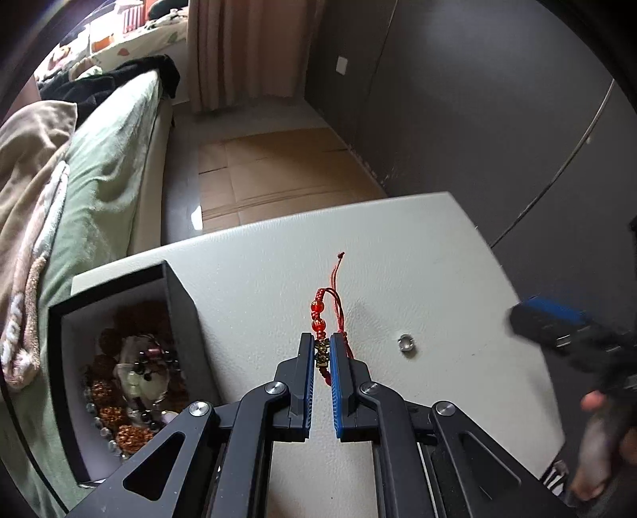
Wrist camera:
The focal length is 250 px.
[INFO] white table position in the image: (398, 255)
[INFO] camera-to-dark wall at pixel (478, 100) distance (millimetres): 402
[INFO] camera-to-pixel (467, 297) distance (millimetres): 201
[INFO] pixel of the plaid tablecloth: No plaid tablecloth in view
